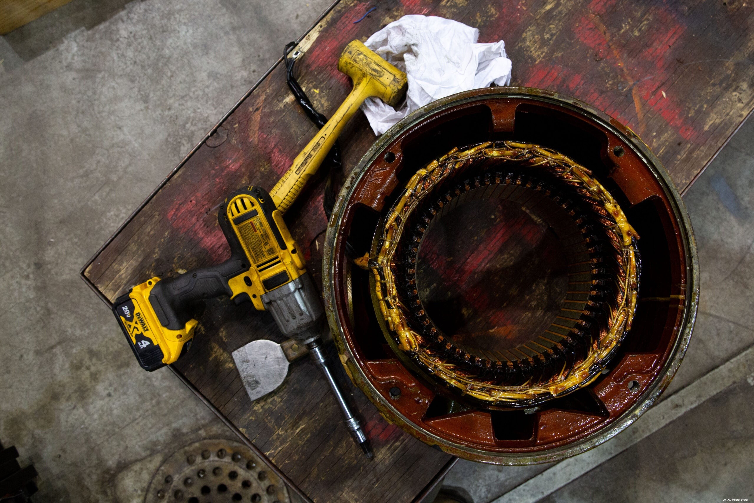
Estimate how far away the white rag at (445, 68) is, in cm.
74.0
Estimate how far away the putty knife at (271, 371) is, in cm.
74.0
